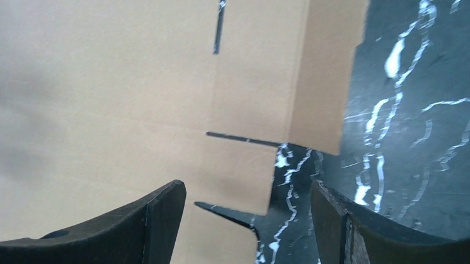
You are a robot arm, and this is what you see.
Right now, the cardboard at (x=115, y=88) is 152 millimeters from the gripper tips.
